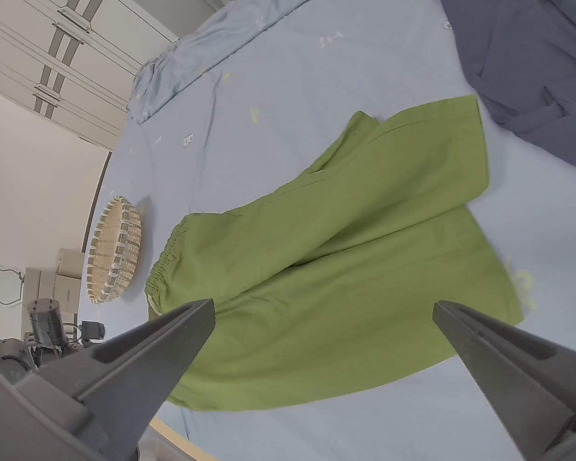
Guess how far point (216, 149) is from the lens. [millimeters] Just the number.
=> 450
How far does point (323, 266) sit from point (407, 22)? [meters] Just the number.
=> 0.384
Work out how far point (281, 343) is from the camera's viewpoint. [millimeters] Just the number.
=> 258
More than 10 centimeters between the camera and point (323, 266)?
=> yes
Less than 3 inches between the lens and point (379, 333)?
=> no
